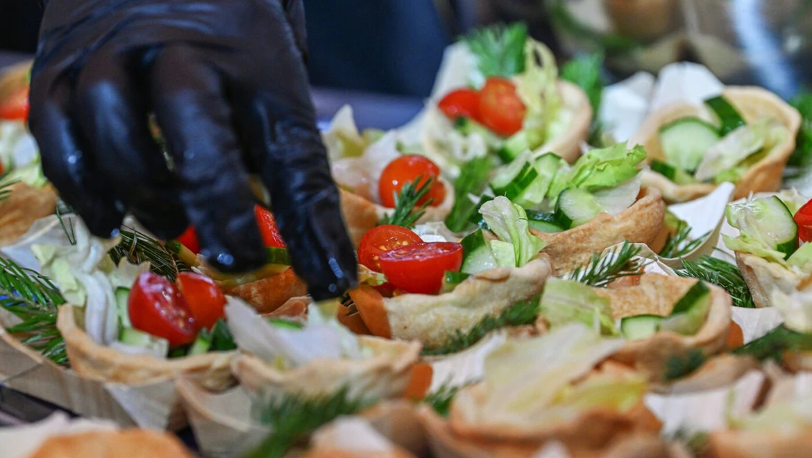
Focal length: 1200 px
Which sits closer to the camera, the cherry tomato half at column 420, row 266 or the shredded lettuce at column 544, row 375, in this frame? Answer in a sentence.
The shredded lettuce is closer to the camera.
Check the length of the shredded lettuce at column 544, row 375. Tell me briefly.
2.1 in end to end.
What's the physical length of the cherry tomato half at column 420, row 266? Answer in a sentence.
I'd put the cherry tomato half at column 420, row 266 at 1.1 in.
